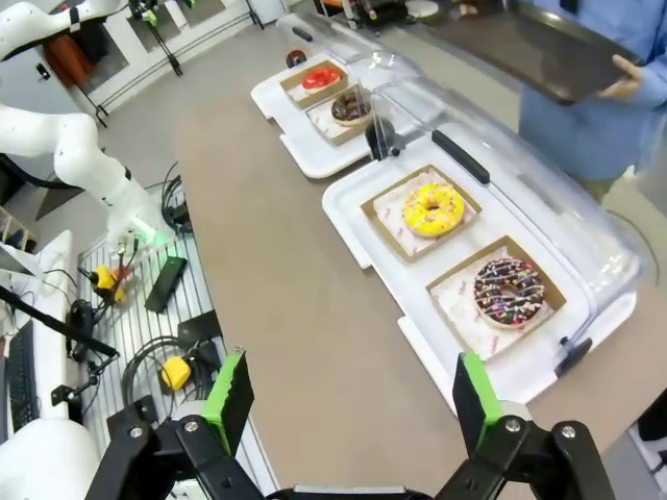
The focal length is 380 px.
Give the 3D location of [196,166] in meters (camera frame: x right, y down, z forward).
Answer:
(-0.333, -0.224, 0.852)

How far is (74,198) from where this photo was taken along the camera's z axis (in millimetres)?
2836

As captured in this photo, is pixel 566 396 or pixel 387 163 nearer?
pixel 566 396

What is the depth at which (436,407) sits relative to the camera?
433 mm

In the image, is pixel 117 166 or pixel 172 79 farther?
pixel 172 79

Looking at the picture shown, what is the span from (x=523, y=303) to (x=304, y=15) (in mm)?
728

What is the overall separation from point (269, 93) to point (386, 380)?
77.2 centimetres

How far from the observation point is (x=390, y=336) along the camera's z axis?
1.646 feet

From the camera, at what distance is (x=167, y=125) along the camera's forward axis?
285.6 centimetres

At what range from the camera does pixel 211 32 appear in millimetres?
3590

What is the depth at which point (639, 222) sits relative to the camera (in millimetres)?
1203

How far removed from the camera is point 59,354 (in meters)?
0.785

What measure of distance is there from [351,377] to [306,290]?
15.8 cm

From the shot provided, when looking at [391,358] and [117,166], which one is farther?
[117,166]

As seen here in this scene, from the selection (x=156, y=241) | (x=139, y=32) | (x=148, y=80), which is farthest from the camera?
(x=148, y=80)

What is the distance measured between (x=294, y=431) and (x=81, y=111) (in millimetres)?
4449

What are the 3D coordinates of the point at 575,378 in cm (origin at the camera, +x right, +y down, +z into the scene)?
(30.6, 15.2, 39.5)

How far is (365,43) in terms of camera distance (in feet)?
1.944

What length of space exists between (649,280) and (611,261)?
0.247 metres

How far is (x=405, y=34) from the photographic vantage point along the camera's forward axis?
100.35 inches

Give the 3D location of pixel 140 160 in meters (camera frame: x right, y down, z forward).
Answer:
(-1.551, -0.783, 2.675)

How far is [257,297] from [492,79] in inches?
83.61

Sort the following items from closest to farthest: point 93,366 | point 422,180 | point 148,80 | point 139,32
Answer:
point 422,180
point 93,366
point 139,32
point 148,80
